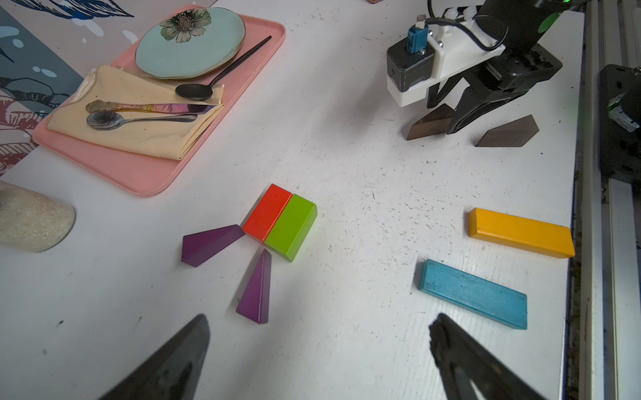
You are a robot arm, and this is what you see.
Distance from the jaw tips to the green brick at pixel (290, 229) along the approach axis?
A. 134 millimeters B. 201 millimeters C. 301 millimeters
A.
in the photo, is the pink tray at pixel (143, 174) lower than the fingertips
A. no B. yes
A.
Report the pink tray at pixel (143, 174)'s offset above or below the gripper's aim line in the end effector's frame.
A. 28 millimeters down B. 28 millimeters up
A.
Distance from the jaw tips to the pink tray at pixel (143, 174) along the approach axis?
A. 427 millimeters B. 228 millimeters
B.
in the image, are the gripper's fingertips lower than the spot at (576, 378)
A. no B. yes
A.
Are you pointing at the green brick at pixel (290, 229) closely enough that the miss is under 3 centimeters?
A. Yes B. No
B.
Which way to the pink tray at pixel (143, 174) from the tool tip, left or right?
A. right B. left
B.
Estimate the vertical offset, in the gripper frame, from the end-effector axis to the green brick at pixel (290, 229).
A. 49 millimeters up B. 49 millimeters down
B.
